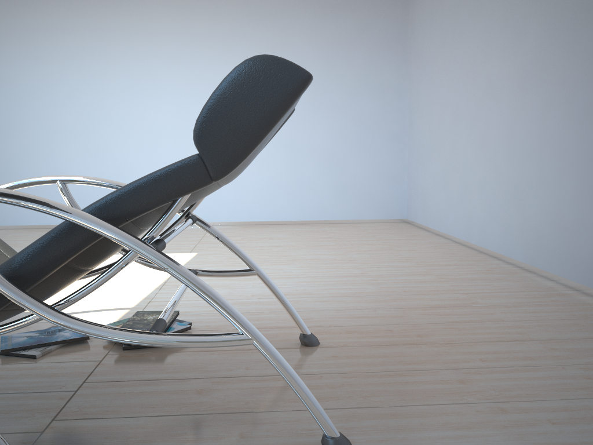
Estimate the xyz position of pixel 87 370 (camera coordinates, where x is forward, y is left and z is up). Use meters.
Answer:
(1.78, 0.72, -0.51)

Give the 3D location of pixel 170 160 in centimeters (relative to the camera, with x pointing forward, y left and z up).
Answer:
(591, 145, 72)

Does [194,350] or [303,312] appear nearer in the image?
[194,350]

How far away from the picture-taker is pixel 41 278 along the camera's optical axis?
1.23 metres

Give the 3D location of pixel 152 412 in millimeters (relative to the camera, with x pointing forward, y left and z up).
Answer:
(1467, 411, -543)

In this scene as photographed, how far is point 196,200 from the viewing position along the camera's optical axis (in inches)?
56.3

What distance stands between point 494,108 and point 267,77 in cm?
308

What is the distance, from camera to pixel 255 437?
133 cm

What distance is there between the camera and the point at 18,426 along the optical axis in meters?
1.40

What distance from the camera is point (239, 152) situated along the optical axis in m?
1.18

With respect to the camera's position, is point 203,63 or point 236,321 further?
point 203,63

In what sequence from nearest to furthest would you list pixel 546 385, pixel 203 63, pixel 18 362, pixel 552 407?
1. pixel 552 407
2. pixel 546 385
3. pixel 18 362
4. pixel 203 63

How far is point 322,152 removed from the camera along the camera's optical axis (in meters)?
6.01

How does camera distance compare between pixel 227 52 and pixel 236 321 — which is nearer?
pixel 236 321

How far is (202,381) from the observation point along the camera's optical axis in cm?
168

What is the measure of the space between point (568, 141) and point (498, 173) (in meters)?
0.86

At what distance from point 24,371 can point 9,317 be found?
0.45 m

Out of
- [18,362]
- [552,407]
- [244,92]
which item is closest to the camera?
[244,92]

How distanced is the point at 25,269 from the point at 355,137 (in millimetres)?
5115

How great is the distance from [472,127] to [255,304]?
2.58 meters

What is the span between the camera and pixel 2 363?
1847 millimetres

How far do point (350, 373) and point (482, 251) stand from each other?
2.65 metres

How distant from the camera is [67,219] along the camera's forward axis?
1149mm
